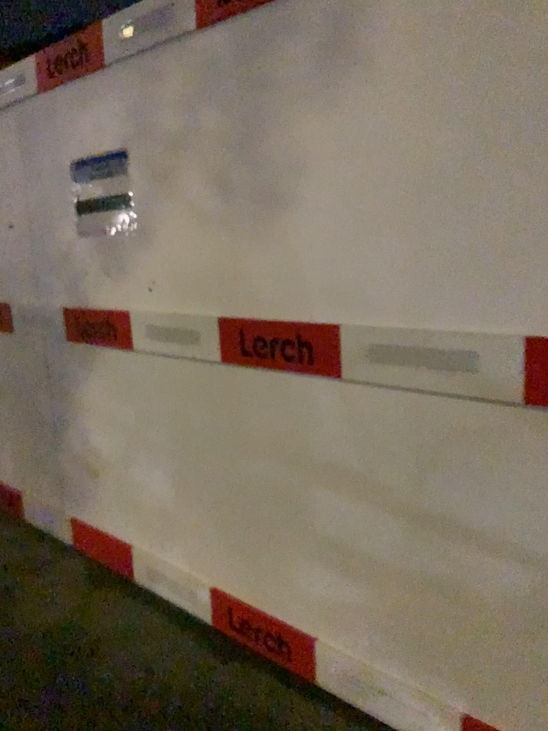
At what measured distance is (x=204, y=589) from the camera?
248 cm

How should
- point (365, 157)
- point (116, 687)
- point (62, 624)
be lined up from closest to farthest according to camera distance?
point (365, 157) → point (116, 687) → point (62, 624)

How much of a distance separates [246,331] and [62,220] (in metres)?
1.16

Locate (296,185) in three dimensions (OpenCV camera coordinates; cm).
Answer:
(6, -49, 185)

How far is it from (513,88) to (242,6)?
0.86m

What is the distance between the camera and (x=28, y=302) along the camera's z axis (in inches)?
124

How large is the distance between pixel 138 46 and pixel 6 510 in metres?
2.43

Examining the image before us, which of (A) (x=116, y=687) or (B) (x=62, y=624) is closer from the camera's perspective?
(A) (x=116, y=687)

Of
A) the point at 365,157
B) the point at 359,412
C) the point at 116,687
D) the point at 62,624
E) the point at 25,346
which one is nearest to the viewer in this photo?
the point at 365,157

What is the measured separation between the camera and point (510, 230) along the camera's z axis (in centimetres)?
145

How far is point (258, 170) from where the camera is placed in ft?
6.37

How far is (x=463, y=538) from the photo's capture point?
5.47 feet

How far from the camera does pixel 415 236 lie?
1614 mm

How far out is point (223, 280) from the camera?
83.9 inches

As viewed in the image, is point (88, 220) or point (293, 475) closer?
point (293, 475)

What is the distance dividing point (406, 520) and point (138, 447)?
1.25 metres

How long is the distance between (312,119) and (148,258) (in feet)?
2.84

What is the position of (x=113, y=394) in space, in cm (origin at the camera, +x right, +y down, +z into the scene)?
(-65, 12, 274)

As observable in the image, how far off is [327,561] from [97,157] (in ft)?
5.44

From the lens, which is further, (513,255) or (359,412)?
(359,412)

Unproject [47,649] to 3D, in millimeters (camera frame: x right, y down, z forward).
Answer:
(-779, 975, 2326)

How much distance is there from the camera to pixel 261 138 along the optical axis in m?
1.91

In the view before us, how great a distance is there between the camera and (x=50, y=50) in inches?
101
